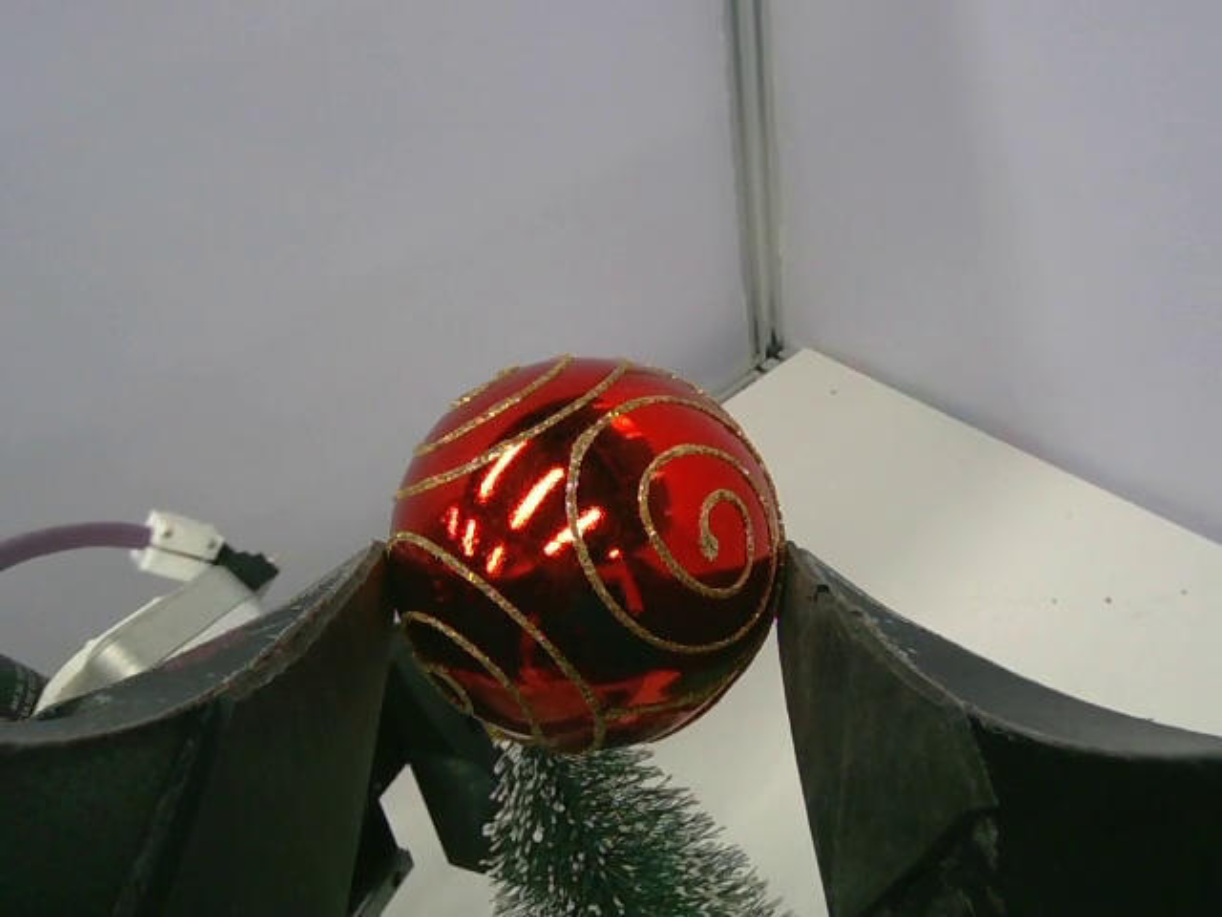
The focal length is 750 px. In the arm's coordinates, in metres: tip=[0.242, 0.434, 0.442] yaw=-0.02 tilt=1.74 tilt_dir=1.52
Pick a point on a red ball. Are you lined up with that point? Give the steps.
Red ball: at (587, 539)
Where the gripper would land, going straight down: (592, 566)
Gap right in the image ≈ 0.004 m
Gap up in the image ≈ -0.019 m, ignoring height (the point only appears above the landing spot because of the viewpoint)
Image right, in the arm's axes = (cos(yaw), sin(yaw)) = (cos(-0.02), sin(-0.02)) = (1.000, -0.020)
Image up, in the arm's axes = (-sin(yaw), cos(yaw)) = (0.020, 1.000)
Move = gap right · image right + gap up · image up = 0.004 · (1.000, -0.020) + (-0.019) · (0.020, 1.000) = (0.004, -0.019) m
Target = tip + move = (0.242, 0.434) + (0.004, -0.019) = (0.246, 0.415) m
Distance to move = √(0.004² + (-0.019)²) = 0.019 m
Lined up (within 0.02 m)? 0.019 < 0.02, so yes
